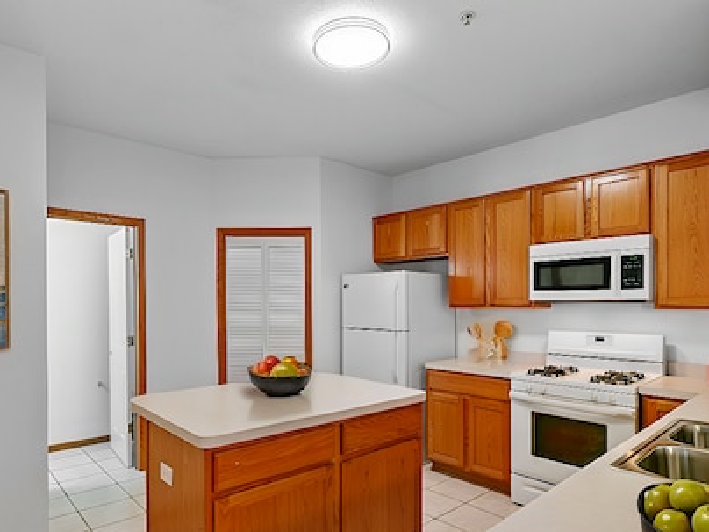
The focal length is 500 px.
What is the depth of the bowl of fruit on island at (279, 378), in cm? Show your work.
Edge pixels: (247, 371), (311, 371)
True size ≈ 30.1 cm
Size in the image = 311 - 247 = 64 px
Depth = focal length · true size / size in the image = 500 · 30.1 / 64 = 235.2 cm
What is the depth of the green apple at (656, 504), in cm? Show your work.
Edge pixels: (654, 485), (654, 518)
True size ≈ 6.8 cm
Size in the image = 518 - 485 = 33 px
Depth = focal length · true size / size in the image = 500 · 6.8 / 33 = 103.0 cm
